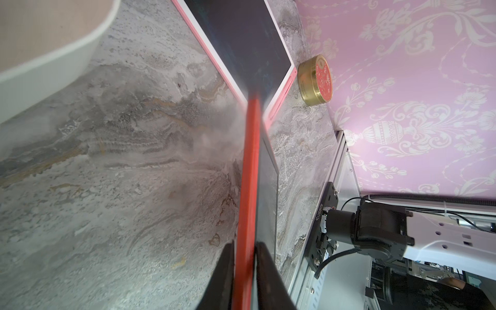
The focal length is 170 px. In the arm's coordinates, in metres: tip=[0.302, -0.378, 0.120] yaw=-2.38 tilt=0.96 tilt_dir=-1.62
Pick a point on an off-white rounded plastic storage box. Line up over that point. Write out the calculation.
Off-white rounded plastic storage box: pixel (50, 31)
Spot straight below the gripper: (168, 219)
Error right in the image ≈ -0.087 m
Error up in the image ≈ 0.130 m
Image right, in the arm's axes = (cos(yaw), sin(yaw)) = (cos(-2.38), sin(-2.38)) = (-0.724, -0.690)
Image up, in the arm's axes = (-sin(yaw), cos(yaw)) = (0.690, -0.724)
Move = error right × image right + error up × image up = -0.087 × (-0.724, -0.690) + 0.130 × (0.690, -0.724) = (0.153, -0.034) m
Goal = tip + move = (0.302, -0.378) + (0.153, -0.034) = (0.455, -0.412) m
Length of the move = √(0.153² + (-0.034)²) = 0.157 m
Lined up before the move (within 0.02 m)? 0.157 ≥ 0.02, so no
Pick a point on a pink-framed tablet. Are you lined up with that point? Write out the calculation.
Pink-framed tablet: pixel (235, 29)
Spot straight below the gripper: (168, 219)
Error right in the image ≈ 0.079 m
Error up in the image ≈ 0.232 m
Image right, in the arm's axes = (cos(yaw), sin(yaw)) = (cos(-2.38), sin(-2.38)) = (-0.724, -0.690)
Image up, in the arm's axes = (-sin(yaw), cos(yaw)) = (0.690, -0.724)
Move = error right × image right + error up × image up = 0.079 × (-0.724, -0.690) + 0.232 × (0.690, -0.724) = (0.103, -0.222) m
Goal = tip + move = (0.302, -0.378) + (0.103, -0.222) = (0.405, -0.600) m
Length of the move = √(0.103² + (-0.222)²) = 0.245 m
Lined up (within 0.02 m)? 0.245 ≥ 0.02, so no
